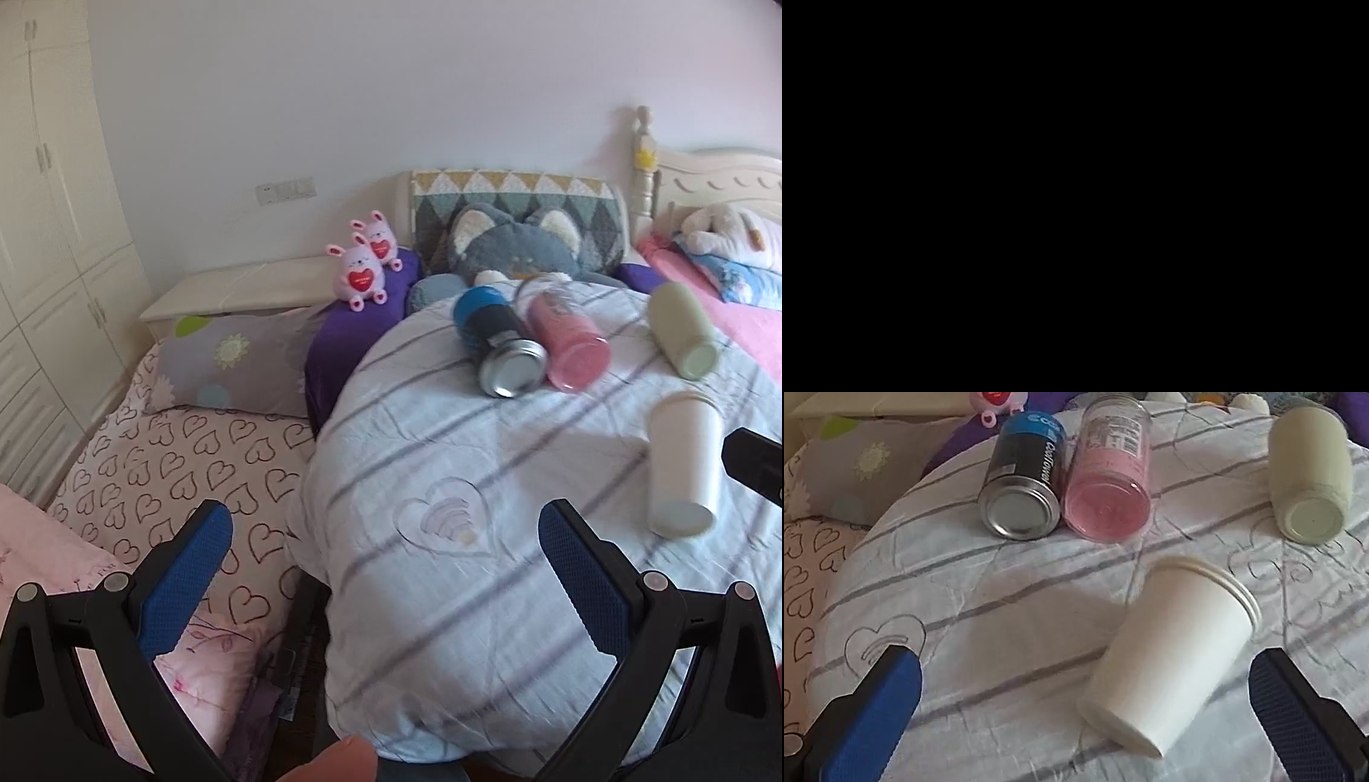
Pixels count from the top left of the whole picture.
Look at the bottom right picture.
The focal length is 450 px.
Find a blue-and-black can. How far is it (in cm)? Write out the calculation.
Location: (1022, 479)
Opposite edges: (986, 473), (1063, 479)
Size in pixels = √((1063 - 986)² + (479 - 473)²) = 77 px
True size ≈ 6.1 cm
Distance from the camera = focal length · true size / size in pixels = 450 · 6.1 / 77 = 35.6 cm
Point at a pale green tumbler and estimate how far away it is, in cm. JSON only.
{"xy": [1309, 471], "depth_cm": 30.8}
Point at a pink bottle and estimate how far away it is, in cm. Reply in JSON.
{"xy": [1109, 471], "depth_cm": 32.1}
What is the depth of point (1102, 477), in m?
0.322
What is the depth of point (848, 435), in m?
1.181
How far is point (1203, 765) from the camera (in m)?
0.212
